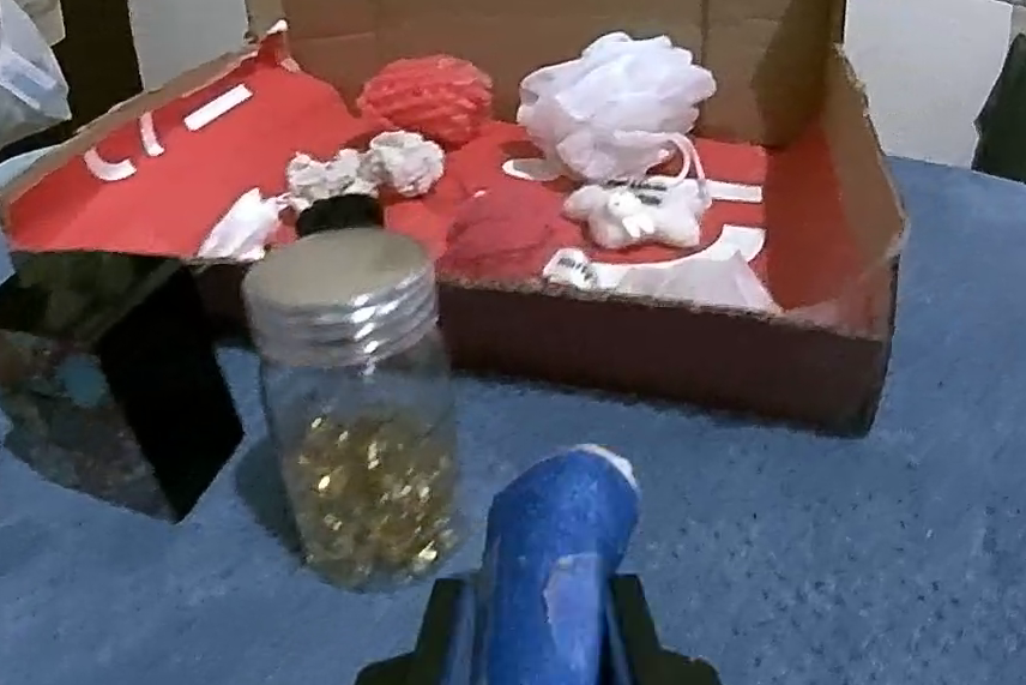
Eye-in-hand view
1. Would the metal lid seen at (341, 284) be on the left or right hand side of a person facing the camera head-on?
right
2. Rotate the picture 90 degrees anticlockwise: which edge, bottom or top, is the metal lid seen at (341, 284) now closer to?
bottom
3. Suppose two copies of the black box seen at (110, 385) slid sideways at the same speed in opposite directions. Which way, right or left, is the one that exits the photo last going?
right
